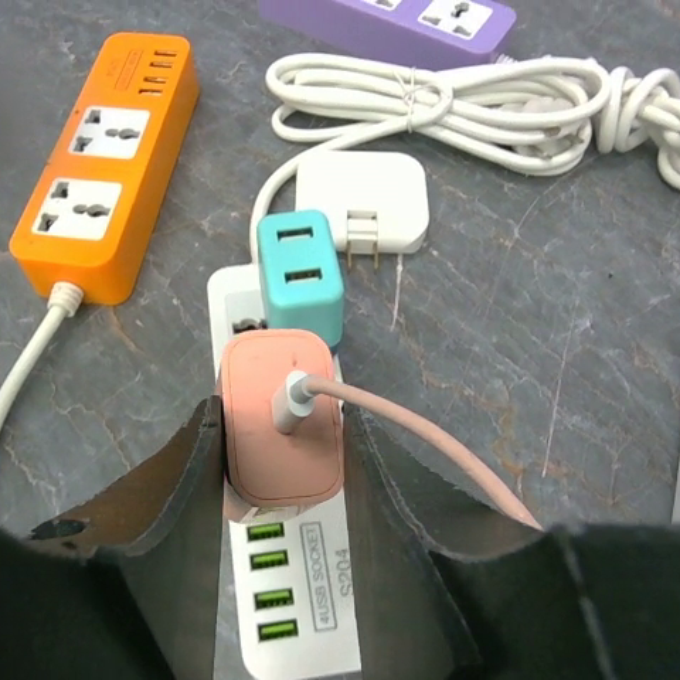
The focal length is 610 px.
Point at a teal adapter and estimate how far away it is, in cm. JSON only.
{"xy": [298, 254], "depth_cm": 20.9}
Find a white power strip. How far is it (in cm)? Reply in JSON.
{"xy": [310, 650], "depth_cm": 19.0}
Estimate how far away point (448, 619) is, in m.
0.054
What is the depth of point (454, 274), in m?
0.297
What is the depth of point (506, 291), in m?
0.292
